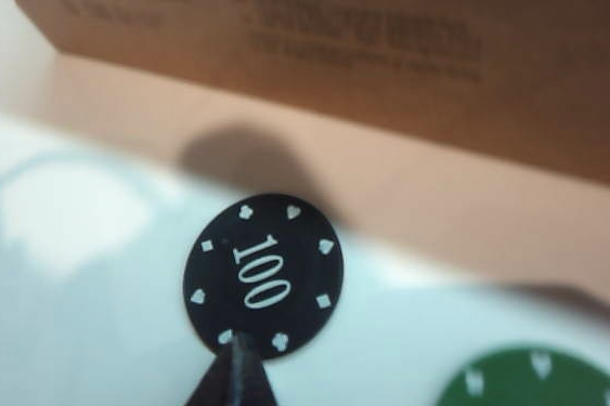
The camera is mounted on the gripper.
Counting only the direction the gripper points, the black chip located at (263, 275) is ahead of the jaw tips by 1.9 cm.
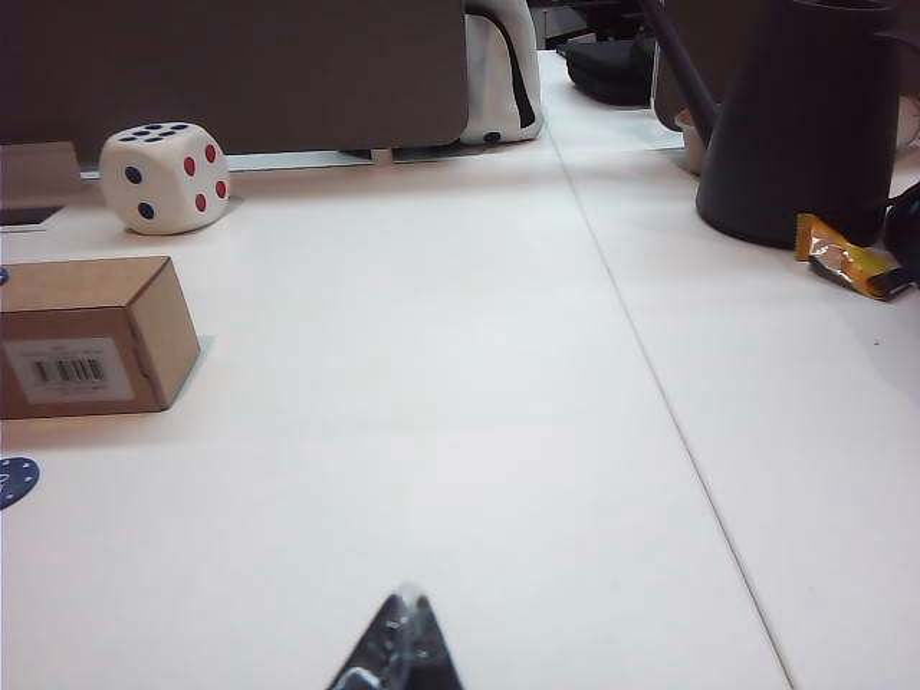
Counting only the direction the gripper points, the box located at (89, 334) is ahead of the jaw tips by 22.9 cm.
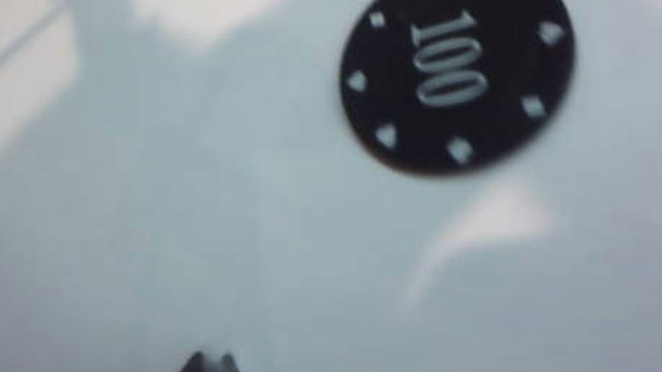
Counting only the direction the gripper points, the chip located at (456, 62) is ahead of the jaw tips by 3.5 cm.
